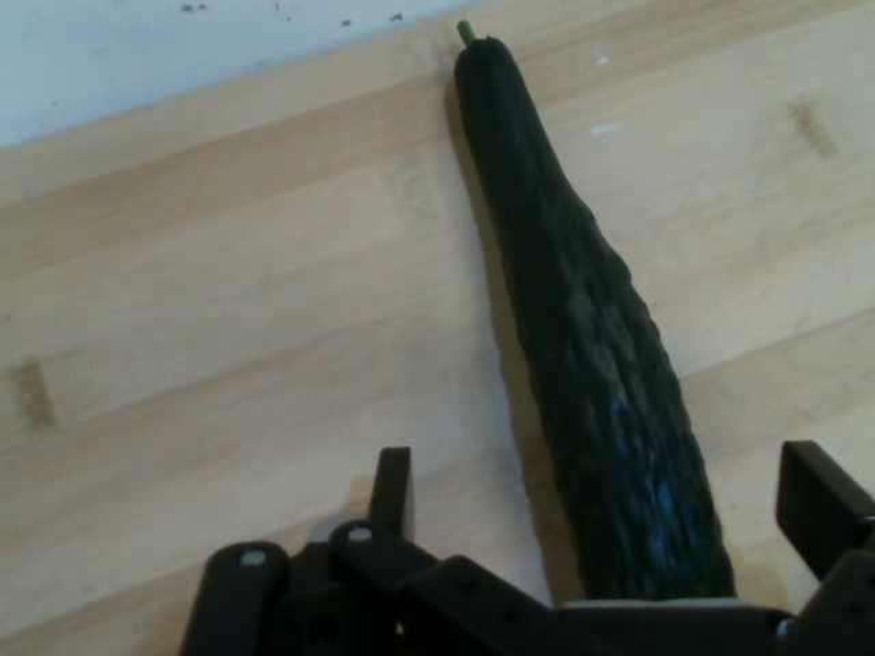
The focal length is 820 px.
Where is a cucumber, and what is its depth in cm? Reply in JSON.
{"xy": [626, 457], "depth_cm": 19.5}
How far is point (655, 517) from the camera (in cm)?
19.0
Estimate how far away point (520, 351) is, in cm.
24.2
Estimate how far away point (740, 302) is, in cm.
24.9
